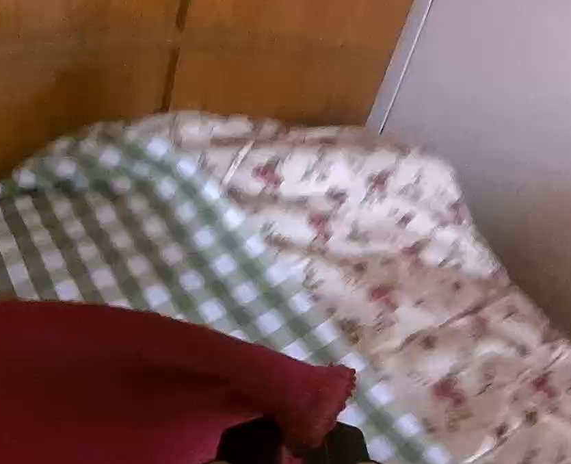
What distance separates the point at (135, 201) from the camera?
about 14.0 in

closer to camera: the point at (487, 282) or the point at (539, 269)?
the point at (487, 282)

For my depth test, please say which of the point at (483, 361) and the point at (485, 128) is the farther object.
the point at (485, 128)

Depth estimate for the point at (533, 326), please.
about 15.0 in

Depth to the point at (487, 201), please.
about 24.5 in

